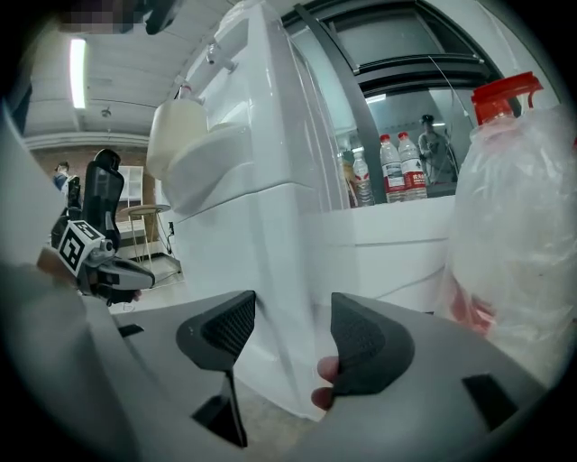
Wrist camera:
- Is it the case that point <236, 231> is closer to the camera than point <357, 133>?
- yep
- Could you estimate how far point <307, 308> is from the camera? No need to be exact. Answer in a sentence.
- From where the picture was taken, point <307, 308> is about 9 cm away.
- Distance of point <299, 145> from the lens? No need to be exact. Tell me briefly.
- In camera coordinates, point <299, 145> has a depth of 9 cm.
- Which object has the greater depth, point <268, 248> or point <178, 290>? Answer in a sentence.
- Comparing point <178, 290> and point <268, 248>, the more distant object is point <178, 290>.
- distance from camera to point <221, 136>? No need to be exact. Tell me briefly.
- The picture puts point <221, 136> at a depth of 9 cm.
